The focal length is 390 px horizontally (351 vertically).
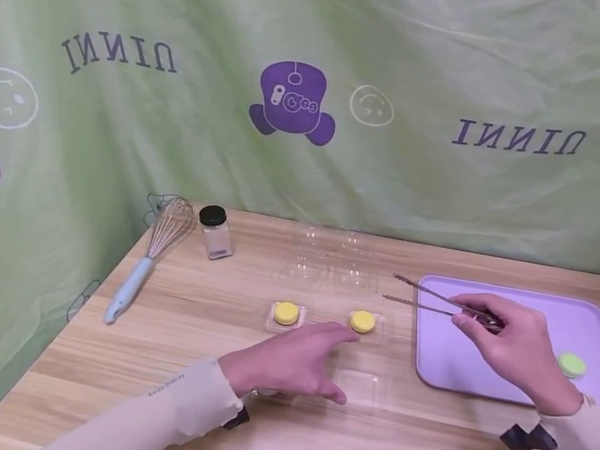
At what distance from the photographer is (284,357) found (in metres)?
0.440

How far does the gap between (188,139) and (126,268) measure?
0.267m

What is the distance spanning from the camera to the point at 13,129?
19.18 inches

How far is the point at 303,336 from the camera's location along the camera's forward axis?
1.521 ft

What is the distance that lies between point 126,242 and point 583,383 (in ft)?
2.667

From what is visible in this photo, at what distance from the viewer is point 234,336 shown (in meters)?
0.595

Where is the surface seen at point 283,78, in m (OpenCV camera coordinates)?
(-0.023, -0.233, 0.571)

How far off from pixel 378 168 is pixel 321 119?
0.136m

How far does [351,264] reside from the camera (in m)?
0.698

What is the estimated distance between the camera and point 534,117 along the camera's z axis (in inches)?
20.56

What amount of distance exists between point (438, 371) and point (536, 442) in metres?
0.167

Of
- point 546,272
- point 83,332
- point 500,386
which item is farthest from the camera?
point 546,272

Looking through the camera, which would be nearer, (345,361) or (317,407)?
(317,407)

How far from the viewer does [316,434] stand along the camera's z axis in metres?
0.485

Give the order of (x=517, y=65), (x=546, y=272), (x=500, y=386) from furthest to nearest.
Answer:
1. (x=546, y=272)
2. (x=500, y=386)
3. (x=517, y=65)

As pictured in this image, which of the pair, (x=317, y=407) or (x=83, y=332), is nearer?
(x=317, y=407)

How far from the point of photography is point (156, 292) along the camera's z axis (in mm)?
653

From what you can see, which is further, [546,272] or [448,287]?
[546,272]

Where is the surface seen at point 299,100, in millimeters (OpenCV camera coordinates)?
(1, -204, 591)

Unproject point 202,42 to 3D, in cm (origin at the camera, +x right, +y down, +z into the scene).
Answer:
(-13.8, -28.6, 57.3)

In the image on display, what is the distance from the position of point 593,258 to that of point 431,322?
373 mm

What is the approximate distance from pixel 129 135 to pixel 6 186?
0.877ft

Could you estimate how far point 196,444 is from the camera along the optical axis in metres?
0.472
